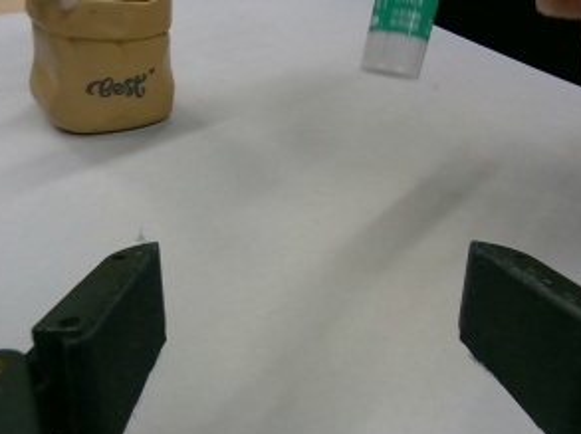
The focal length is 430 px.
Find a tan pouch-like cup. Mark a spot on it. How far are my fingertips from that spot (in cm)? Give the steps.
Where the fingertips would meet: pixel (318, 262), depth ≈ 11.2 cm
Tan pouch-like cup: pixel (102, 84), depth ≈ 23.7 cm
Forward = object depth − fingertip depth = 23.7 − 11.2 = 12.5 cm
Right of the fingertips ≈ -10.8 cm
Down from the fingertips ≈ -9.1 cm
Straight-line distance = √(forward² + right² + down²) = √(12.5² + (-10.8)² + (-9.1)²) = 18.9 cm
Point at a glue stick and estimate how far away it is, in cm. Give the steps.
Position in the image: (407, 54)
Opposite edges: (369, 28), (427, 41)
Apparent span = √((427 − 369)² + (41 − 28)²) = 59 px
True span ≈ 2.4 cm
Distance = focal length × true span / apparent span = 430 × 2.4 / 59 = 17.5 cm
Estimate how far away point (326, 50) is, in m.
0.41
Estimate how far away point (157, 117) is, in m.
0.27
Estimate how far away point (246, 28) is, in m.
0.42
